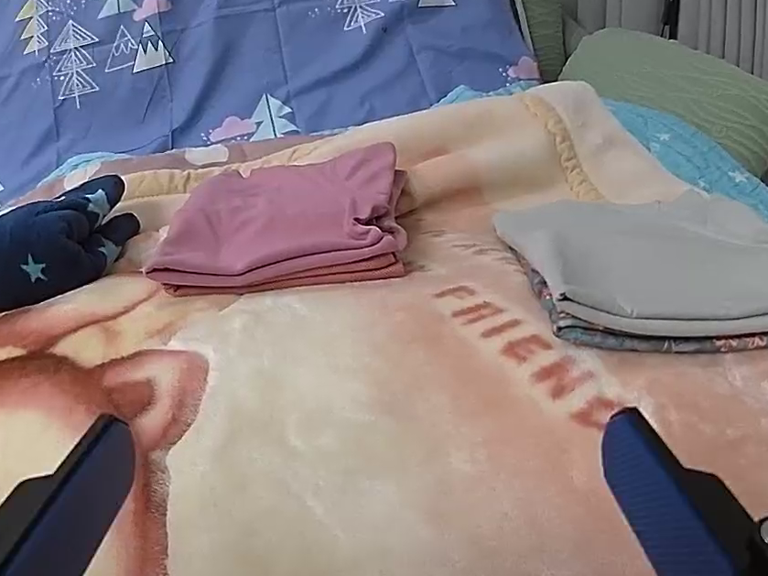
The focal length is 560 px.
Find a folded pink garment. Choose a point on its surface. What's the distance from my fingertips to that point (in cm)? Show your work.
Where the fingertips would meet: at (377, 410), depth ~ 12.9 cm
Folded pink garment: at (283, 229), depth ~ 49.3 cm
Ahead = object depth - fingertip depth = 49.3 - 12.9 = 36.4 cm
Right of the fingertips ~ -8.0 cm
Down from the fingertips ~ -5.9 cm
Distance = sqrt(ahead**2 + right**2 + down**2) = sqrt(36.4**2 + (-8.0)**2 + (-5.9)**2) = 37.7 cm
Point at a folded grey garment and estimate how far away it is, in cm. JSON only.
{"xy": [672, 268], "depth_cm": 32.3}
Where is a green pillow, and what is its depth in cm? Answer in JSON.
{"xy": [682, 90], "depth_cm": 82.7}
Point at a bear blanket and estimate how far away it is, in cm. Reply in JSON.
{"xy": [427, 484], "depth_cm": 25.8}
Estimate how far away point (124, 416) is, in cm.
33.9
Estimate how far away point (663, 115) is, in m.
0.801
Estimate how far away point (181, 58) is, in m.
1.025
